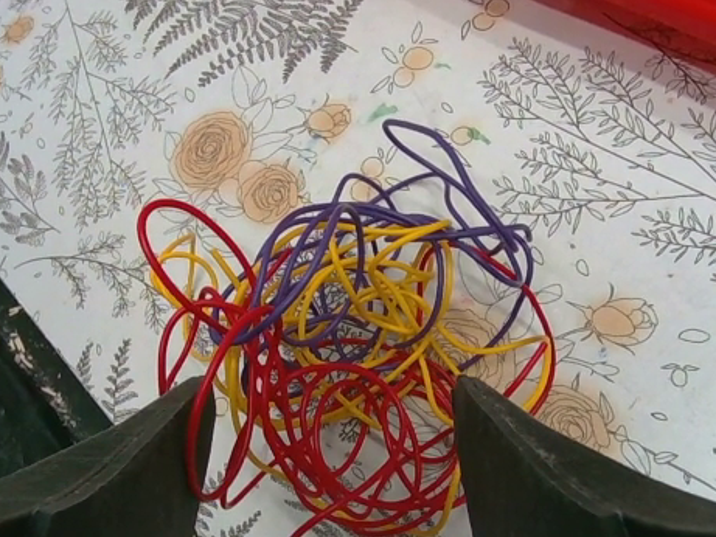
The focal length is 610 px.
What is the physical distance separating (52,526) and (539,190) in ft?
0.639

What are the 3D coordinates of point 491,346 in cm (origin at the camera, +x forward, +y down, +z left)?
(20.6, 2.7, -4.5)

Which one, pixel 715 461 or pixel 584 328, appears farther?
pixel 584 328

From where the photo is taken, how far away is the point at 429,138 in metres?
0.243

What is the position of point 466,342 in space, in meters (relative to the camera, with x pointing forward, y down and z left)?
(0.210, 0.026, -0.037)

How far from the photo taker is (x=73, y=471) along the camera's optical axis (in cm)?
8.4

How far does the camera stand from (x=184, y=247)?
263 millimetres

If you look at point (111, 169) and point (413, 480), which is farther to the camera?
point (111, 169)

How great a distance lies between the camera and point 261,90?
27.9 cm

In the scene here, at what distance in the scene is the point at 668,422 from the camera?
0.601 ft

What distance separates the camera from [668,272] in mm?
198

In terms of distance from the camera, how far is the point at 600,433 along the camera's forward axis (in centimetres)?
18.8

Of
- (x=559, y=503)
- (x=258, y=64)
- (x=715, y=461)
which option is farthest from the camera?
(x=258, y=64)

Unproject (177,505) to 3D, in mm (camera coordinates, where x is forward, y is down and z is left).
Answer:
(112, 45, 34)

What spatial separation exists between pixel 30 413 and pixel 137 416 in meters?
0.194

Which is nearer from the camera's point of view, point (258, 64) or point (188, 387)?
point (188, 387)

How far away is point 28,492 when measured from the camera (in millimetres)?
75

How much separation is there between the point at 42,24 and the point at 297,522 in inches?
12.30

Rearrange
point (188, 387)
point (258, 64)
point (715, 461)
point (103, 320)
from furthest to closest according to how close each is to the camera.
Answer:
1. point (258, 64)
2. point (103, 320)
3. point (715, 461)
4. point (188, 387)

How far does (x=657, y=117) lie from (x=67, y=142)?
0.268 metres

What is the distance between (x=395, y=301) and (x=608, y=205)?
82 millimetres

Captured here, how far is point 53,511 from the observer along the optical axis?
0.218 ft

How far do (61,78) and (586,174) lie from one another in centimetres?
27.2
